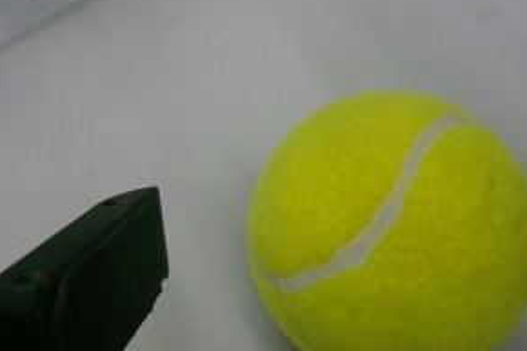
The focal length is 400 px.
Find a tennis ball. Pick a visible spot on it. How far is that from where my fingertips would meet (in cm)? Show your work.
Where the fingertips would meet: at (354, 199), depth ≈ 11.2 cm
Tennis ball: at (395, 215), depth ≈ 6.6 cm
Forward = object depth − fingertip depth = 6.6 − 11.2 = -4.6 cm
Right of the fingertips ≈ 0.3 cm
Down from the fingertips ≈ 0.0 cm
Straight-line distance = √(forward² + right² + down²) = √((-4.6)² + 0.3² + 0.0²) = 4.6 cm
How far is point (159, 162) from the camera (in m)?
0.146
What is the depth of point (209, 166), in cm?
14.4
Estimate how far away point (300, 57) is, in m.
0.154
